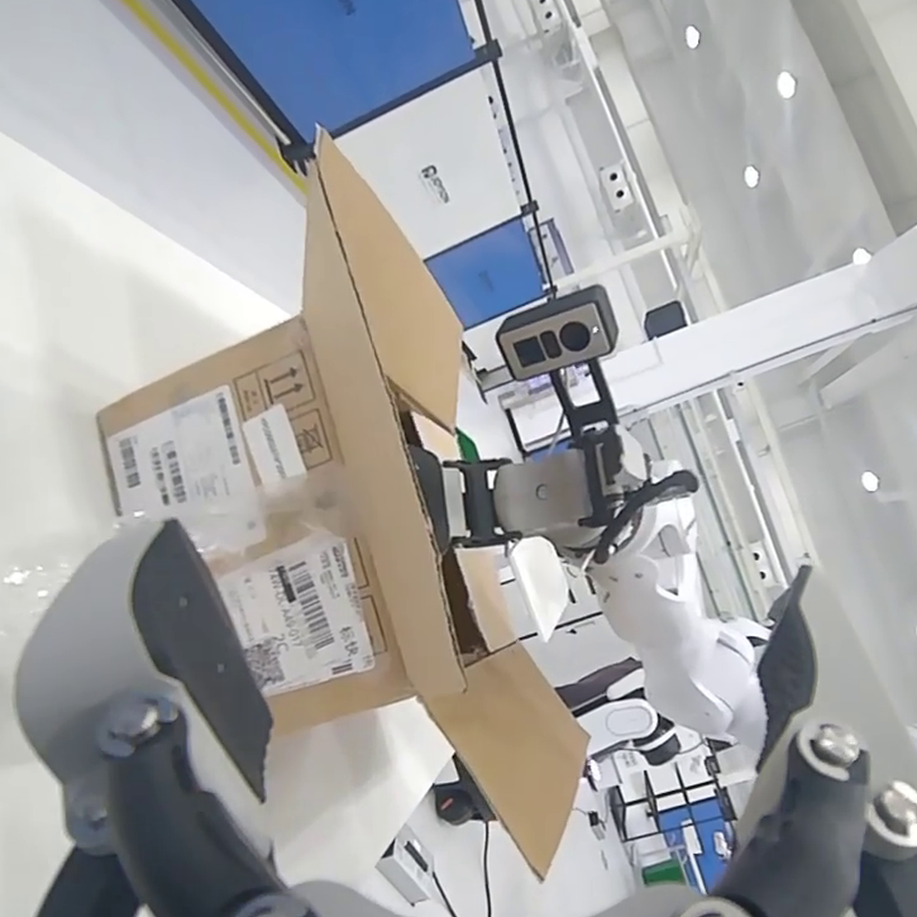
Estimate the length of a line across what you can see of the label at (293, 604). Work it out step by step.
Physical size ~ 8.3 cm
Edges: (279, 551), (314, 683)
Apparent size = sqrt((314 - 279)**2 + (683 - 551)**2) = 137 px
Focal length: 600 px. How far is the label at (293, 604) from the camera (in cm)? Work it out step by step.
Depth = focal length * physical size / apparent size = 600 * 8.3 / 137 = 36.4 cm
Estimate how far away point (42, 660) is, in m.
0.076
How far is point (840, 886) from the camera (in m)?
0.065
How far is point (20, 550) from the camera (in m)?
0.310
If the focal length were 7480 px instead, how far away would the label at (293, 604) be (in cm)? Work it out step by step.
Depth = focal length * physical size / apparent size = 7480 * 8.3 / 137 = 453.2 cm
